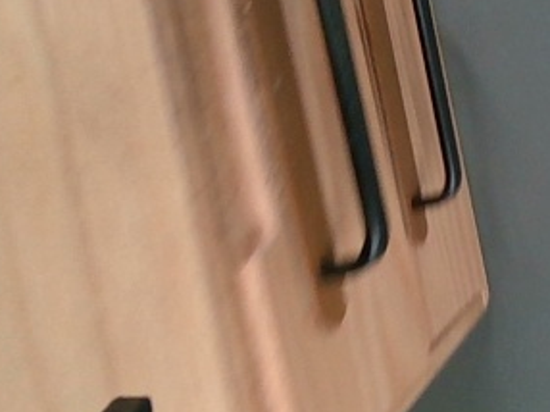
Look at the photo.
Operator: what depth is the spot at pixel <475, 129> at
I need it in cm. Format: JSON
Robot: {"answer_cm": 53.0}
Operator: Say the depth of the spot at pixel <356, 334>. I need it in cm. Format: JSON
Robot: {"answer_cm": 34.1}
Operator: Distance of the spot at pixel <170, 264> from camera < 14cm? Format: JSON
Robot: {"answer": false}
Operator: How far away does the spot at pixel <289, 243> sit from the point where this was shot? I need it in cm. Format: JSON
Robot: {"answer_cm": 29.5}
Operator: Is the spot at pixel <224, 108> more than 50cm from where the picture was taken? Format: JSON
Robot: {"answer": false}
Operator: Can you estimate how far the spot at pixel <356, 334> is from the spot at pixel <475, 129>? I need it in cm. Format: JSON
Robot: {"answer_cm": 24.7}
